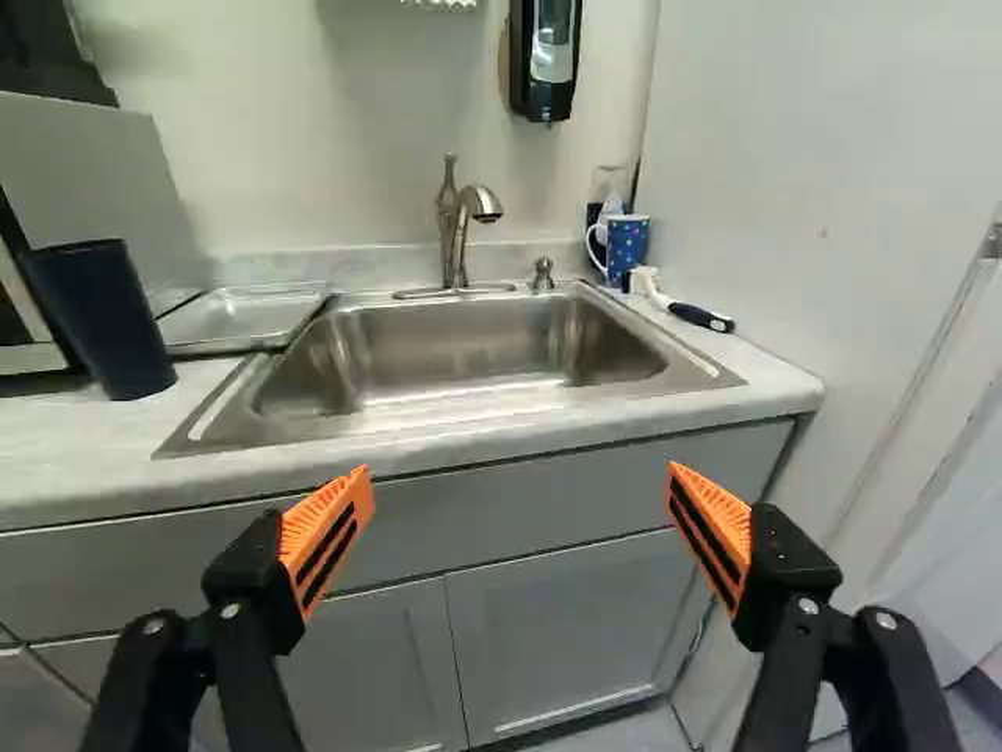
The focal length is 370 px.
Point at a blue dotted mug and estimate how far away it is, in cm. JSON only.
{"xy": [628, 231], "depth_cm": 72.4}
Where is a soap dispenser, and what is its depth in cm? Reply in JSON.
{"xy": [544, 35], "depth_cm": 60.4}
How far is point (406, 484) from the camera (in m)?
0.36
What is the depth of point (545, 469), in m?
0.39
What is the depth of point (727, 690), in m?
0.61
